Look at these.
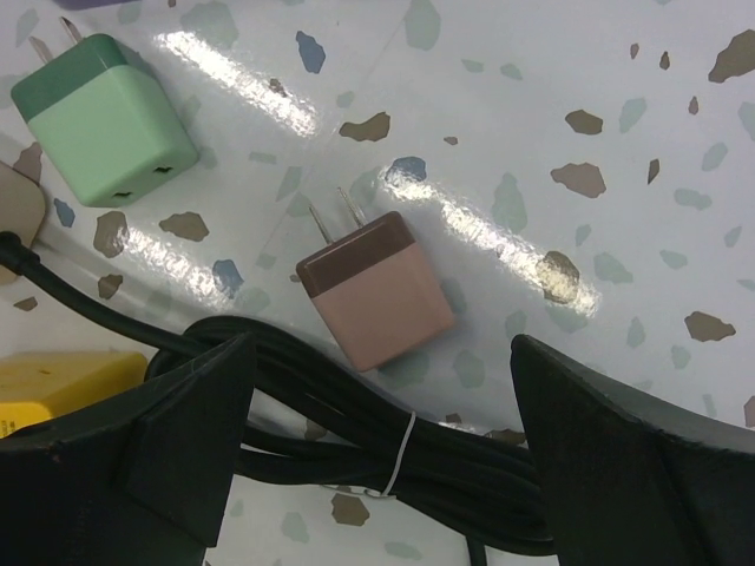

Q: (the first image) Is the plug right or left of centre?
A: Left
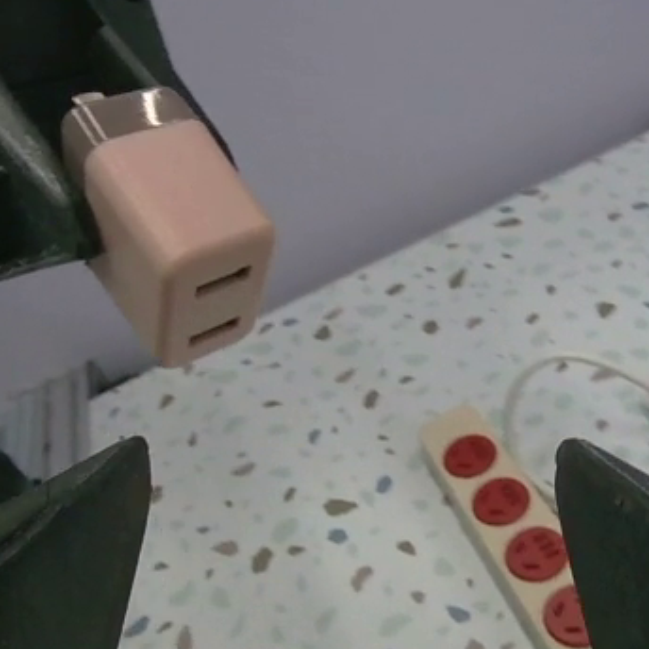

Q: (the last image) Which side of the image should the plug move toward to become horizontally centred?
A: Right
